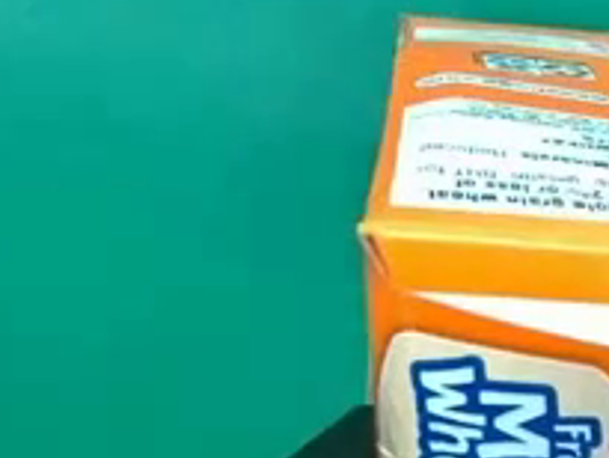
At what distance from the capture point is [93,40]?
260 millimetres

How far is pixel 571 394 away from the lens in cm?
7.9

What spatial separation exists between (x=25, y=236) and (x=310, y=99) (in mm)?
89

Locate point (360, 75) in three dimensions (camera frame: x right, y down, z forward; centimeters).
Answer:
(1.5, -3.7, 24.1)

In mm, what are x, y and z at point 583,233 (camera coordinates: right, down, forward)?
(23, 0, 78)

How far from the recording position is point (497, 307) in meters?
0.078

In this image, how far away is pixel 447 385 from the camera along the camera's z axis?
81mm

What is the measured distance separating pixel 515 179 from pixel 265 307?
176 millimetres

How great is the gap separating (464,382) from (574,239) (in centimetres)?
1.5

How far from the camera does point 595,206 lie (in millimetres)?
84

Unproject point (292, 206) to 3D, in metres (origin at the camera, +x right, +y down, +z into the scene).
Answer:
(-0.002, -0.005, 0.253)

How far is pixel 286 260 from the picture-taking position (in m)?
0.257

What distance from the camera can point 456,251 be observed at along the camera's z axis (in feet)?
0.255

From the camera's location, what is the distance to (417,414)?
8.2 cm

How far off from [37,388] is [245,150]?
0.095 m

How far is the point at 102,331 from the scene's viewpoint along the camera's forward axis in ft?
0.913

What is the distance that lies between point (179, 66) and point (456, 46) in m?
0.112
